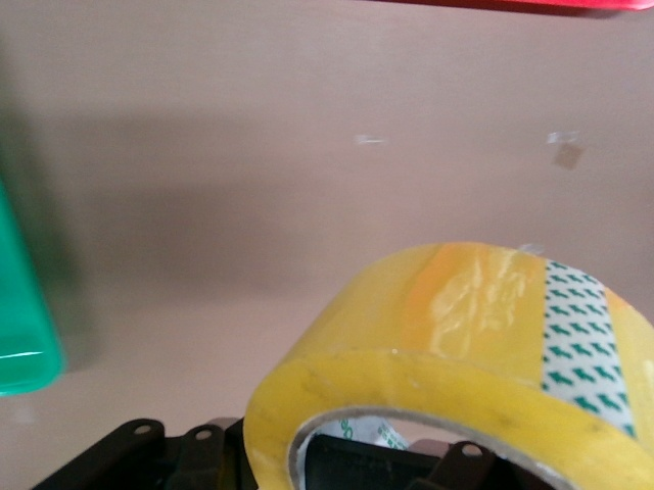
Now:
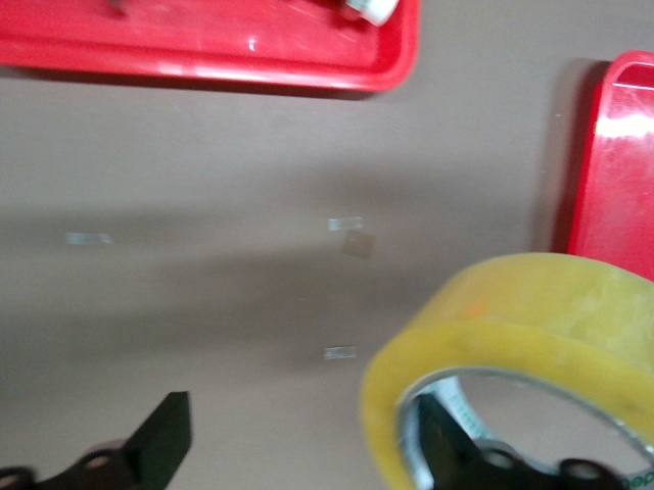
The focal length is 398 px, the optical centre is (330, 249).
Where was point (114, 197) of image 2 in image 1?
[395, 106]
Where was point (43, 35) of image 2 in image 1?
out of view
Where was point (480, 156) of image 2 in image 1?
out of view
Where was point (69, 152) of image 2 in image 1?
[370, 65]
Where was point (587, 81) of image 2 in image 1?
out of view
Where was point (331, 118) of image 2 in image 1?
[576, 37]
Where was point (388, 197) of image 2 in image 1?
[602, 114]
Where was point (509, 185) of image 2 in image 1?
out of view
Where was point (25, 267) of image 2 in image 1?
[322, 162]
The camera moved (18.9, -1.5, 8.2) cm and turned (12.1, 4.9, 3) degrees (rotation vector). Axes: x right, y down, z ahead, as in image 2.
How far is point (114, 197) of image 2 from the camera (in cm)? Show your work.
Same point in image 1: (395, 106)
Lens distortion: small
Corrected for the turn = (395, 106) rotated by (-12.1, -4.9, -3) degrees = (353, 194)
Shift in x = 353 - 114 = 239 px
Pixels from centre = 353 - 330 = 23 px
Depth = (focal length * move right - pixels from centre * move ahead) / shift = (398 * 18.9 - 23 * 8.2) / 239 = (7522.2 - 188.6) / 239 = 7333.6 / 239 = 30.7 cm
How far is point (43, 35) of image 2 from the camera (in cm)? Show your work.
Same point in image 1: out of view, so can't triangulate
Estimated depth ~ 26.7 cm
